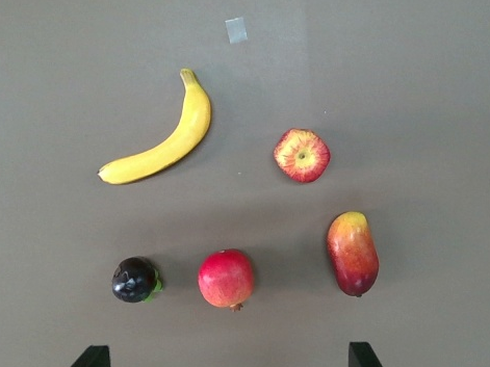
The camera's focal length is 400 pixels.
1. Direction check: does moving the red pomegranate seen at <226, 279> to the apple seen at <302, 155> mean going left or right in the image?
right
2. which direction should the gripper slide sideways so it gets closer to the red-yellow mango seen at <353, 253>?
right
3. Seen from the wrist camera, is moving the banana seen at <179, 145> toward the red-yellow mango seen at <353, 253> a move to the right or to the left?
right
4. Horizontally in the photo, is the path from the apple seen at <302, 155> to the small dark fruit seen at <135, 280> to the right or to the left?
left
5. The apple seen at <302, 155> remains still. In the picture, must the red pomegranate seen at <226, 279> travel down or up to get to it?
up
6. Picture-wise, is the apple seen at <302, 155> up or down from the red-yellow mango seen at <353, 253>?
up
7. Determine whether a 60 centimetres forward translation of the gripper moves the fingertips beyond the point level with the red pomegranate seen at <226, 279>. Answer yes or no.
yes
